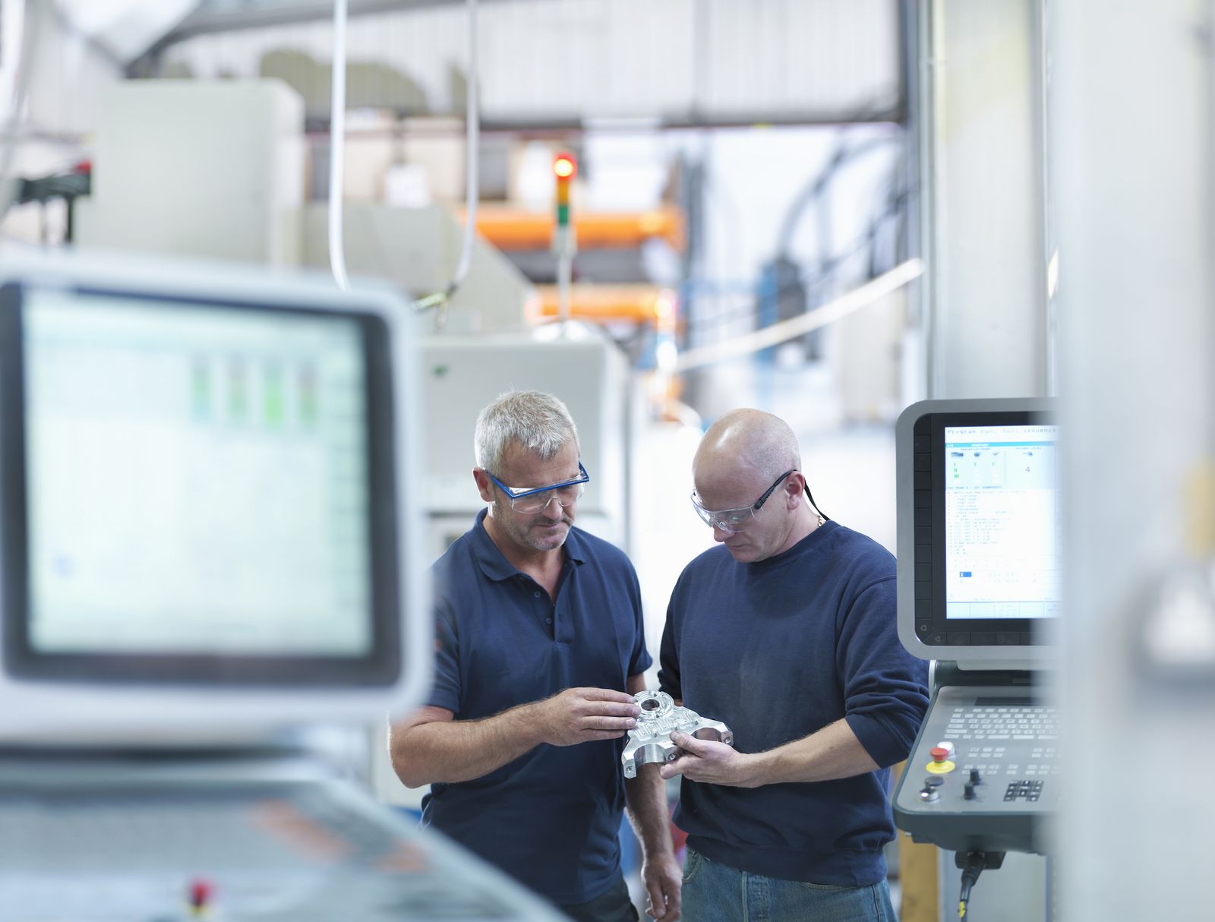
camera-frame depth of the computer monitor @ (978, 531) 3054 mm
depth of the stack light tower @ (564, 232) 4698 mm
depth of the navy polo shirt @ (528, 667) 3326 mm
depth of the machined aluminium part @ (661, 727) 3187 mm
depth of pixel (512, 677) 3314 mm
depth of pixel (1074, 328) 2002 mm
